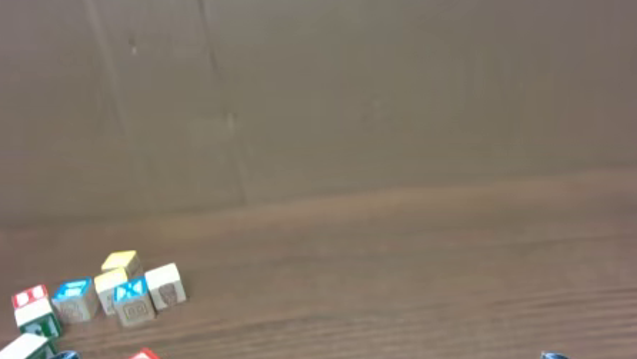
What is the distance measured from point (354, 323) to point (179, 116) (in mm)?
374

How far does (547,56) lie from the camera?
22.10 inches

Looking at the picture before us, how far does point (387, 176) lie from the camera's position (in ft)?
2.065

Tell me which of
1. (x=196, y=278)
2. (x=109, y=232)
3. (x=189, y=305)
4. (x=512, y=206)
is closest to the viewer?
(x=189, y=305)

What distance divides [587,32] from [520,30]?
76mm

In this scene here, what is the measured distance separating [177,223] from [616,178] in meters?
0.561

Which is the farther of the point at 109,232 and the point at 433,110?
the point at 109,232

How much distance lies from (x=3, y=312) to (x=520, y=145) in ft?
2.097

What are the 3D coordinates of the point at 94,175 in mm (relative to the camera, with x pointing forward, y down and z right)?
(655, -6, -320)

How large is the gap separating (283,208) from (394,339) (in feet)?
0.972

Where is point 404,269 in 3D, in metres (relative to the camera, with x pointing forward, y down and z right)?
(0.450, 0.088, 0.084)

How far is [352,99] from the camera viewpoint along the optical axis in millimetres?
594

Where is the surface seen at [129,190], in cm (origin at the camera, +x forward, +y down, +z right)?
(66.0, 1.7, -27.3)

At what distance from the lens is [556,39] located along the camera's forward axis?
553 mm

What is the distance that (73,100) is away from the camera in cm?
61.6

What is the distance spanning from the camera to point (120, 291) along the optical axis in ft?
1.401

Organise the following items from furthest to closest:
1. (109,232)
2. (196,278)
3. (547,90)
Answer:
(109,232), (547,90), (196,278)

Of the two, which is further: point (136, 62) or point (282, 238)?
point (136, 62)

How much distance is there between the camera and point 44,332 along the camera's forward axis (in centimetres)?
41.3

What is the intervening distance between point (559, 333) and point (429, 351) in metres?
0.098

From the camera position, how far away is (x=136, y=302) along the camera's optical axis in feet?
1.376

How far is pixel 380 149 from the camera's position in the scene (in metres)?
0.615

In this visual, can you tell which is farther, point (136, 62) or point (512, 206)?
point (136, 62)
